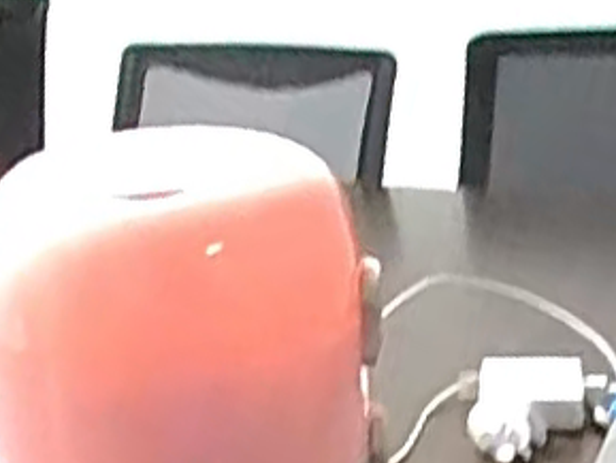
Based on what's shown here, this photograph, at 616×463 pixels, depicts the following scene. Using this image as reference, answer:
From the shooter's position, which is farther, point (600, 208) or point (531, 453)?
point (600, 208)

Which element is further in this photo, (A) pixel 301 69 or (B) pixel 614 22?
(A) pixel 301 69

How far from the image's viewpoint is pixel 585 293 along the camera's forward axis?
1537 millimetres

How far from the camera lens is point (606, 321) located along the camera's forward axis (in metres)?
1.573

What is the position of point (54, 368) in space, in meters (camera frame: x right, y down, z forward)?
(-0.099, 0.053, 0.495)

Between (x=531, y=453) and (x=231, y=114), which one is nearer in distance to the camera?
(x=531, y=453)

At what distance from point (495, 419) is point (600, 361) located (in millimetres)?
110

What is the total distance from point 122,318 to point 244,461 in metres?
0.080

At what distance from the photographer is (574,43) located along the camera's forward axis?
1.657m

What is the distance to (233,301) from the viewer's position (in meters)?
0.517

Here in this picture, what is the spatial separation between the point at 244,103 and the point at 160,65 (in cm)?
12.9

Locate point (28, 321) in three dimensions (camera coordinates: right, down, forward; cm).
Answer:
(-10.9, 3.5, 49.6)

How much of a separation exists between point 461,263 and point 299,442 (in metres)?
1.088

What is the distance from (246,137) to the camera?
0.556m

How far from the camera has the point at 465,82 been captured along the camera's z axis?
5.818 feet

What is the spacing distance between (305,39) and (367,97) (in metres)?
0.159

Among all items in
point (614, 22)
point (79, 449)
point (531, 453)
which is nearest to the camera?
point (79, 449)

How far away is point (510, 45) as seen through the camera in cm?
167.6

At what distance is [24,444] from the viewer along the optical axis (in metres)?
0.514

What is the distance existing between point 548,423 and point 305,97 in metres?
1.074

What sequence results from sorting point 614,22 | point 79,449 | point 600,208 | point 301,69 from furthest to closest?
point 301,69 > point 614,22 > point 600,208 > point 79,449

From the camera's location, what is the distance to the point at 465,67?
5.768 feet

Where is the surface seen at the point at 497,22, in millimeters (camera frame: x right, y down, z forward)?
(249, -275, 1648)
